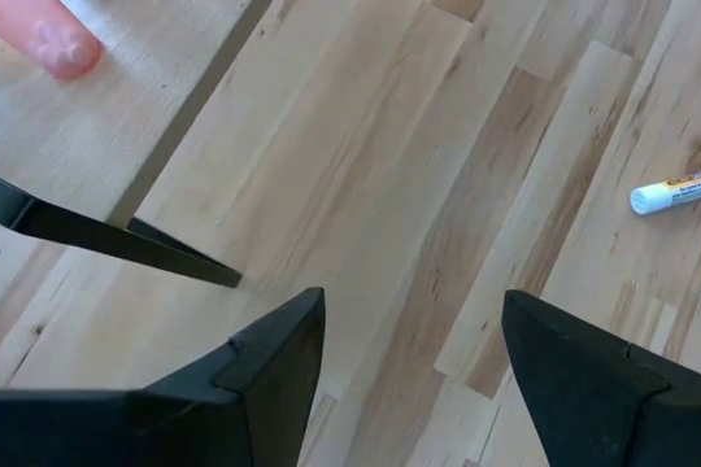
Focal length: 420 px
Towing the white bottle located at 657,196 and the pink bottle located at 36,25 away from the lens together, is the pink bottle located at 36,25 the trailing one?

yes

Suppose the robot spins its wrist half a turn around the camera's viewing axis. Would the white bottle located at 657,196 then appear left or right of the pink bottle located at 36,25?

left

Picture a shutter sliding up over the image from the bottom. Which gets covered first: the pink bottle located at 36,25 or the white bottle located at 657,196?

the white bottle

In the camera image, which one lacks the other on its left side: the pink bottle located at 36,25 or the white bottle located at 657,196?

the pink bottle

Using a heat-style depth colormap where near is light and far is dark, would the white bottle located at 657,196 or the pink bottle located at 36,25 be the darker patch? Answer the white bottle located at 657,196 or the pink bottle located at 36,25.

the white bottle

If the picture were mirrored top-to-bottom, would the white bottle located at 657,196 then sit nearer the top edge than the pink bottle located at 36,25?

yes

